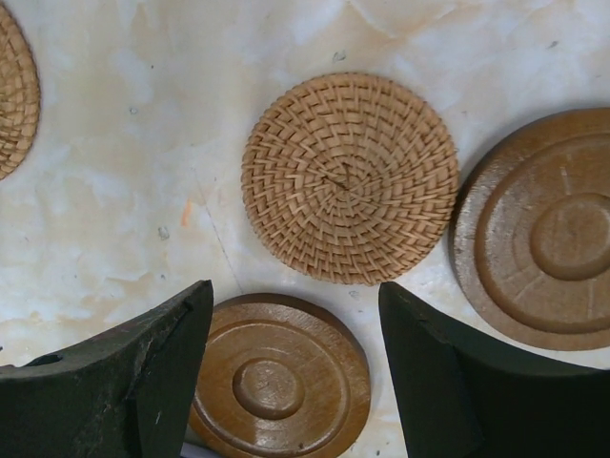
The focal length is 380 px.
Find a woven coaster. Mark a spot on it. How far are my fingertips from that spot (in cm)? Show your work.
Where the fingertips would meet: at (295, 283), depth ~ 14.9 cm
Woven coaster: at (350, 164), depth ~ 16.8 cm
Ahead = object depth - fingertip depth = 16.8 - 14.9 = 1.9 cm
Right of the fingertips ~ 2.4 cm
Down from the fingertips ~ -5.0 cm
Total distance = sqrt(ahead**2 + right**2 + down**2) = sqrt(1.9**2 + 2.4**2 + (-5.0)**2) = 5.9 cm
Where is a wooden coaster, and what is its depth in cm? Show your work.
Location: (530, 228)
Opposite edges: (529, 125), (529, 343)
Size in pixels = 343 - 125 = 218 px
Actual size ~ 10.1 cm
Depth = focal length * actual size / size in pixels = 380 * 10.1 / 218 = 17.6 cm
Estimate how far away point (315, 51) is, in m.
0.16
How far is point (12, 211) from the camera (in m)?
0.20
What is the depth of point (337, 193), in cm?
17.2
